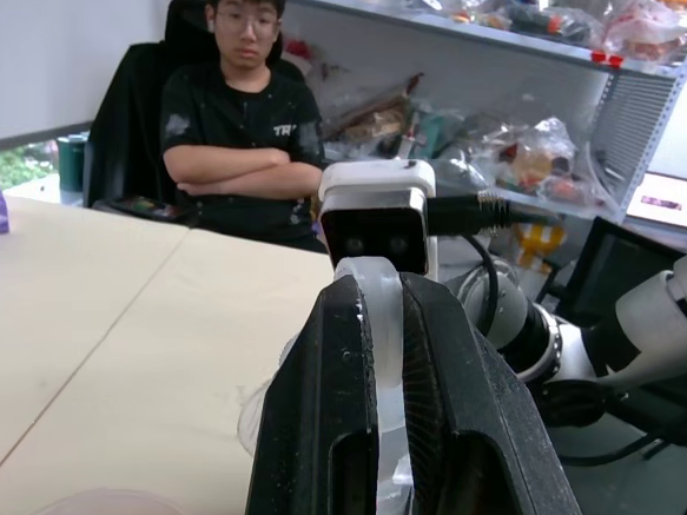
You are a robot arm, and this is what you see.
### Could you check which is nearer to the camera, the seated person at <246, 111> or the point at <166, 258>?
point at <166, 258>

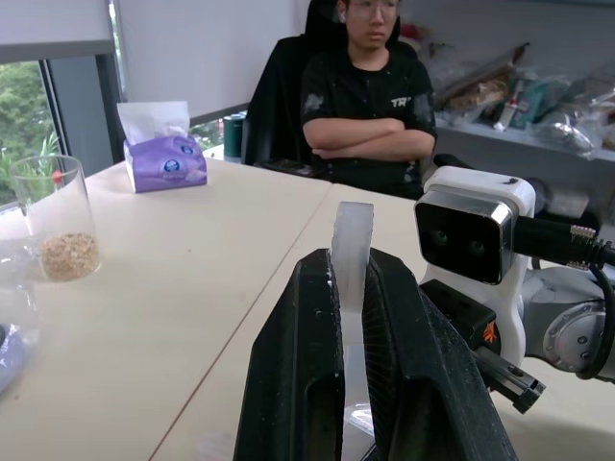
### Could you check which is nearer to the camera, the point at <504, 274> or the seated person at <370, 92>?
point at <504, 274>

